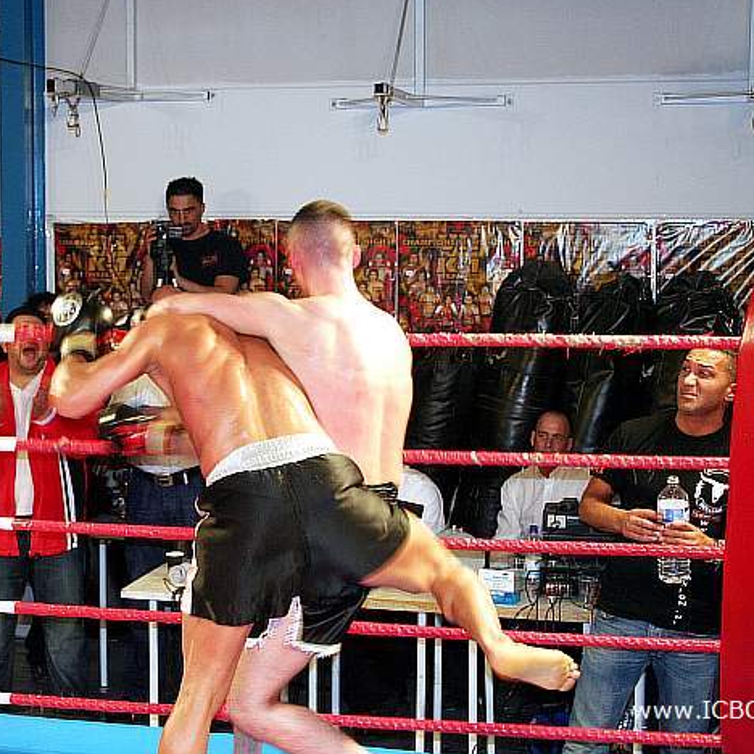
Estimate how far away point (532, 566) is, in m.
4.258
